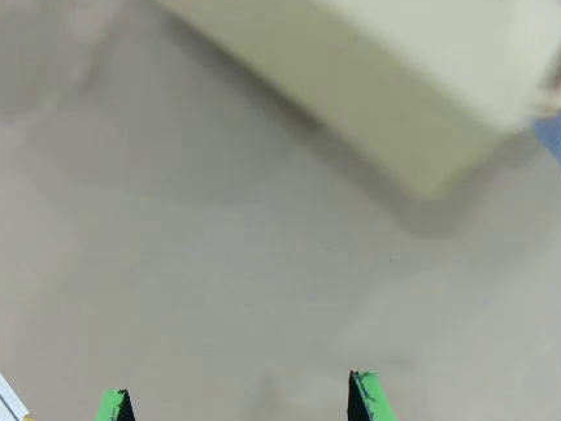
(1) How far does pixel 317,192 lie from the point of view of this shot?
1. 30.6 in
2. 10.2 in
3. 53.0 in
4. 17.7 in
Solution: 4.
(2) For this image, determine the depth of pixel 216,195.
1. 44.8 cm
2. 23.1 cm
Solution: 1.
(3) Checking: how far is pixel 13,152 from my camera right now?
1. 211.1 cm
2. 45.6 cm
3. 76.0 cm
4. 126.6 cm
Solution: 2.
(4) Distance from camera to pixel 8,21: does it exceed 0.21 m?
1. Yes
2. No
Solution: 1.
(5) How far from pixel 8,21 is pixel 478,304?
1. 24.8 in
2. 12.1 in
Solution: 1.
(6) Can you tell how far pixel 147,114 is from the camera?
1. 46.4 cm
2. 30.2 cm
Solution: 1.
